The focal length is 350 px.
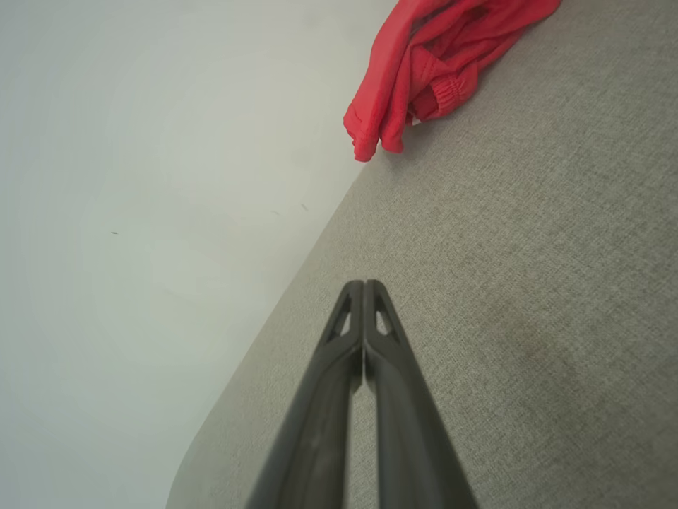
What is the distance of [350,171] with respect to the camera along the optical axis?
550 millimetres

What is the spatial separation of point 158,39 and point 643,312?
0.543 meters

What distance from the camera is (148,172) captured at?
51.9cm

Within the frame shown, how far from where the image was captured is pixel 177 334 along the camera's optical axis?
66.8 cm

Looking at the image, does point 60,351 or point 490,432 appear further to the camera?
point 60,351

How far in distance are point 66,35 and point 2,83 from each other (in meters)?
0.109

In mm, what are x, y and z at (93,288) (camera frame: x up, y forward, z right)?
(-55, 603, -401)

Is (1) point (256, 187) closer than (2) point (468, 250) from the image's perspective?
No

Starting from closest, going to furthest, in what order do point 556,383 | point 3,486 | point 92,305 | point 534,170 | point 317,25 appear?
point 556,383
point 534,170
point 317,25
point 92,305
point 3,486

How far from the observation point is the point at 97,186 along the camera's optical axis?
523mm

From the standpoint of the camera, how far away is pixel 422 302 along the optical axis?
0.726 feet

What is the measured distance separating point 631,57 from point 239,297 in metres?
0.613

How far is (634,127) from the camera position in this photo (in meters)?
0.144

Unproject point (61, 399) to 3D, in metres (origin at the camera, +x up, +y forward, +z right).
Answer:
(-0.284, 0.716, -0.543)

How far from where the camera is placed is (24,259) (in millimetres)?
572

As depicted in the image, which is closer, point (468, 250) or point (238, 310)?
point (468, 250)

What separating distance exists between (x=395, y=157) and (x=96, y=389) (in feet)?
2.404

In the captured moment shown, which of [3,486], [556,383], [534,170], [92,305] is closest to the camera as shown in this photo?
[556,383]

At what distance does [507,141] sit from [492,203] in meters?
0.049

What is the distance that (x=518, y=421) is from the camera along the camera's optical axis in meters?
0.138

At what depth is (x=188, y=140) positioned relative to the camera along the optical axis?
0.502 metres

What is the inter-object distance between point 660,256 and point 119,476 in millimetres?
1112

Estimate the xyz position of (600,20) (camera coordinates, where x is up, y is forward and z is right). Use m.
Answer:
(0.144, 0.191, 0.160)
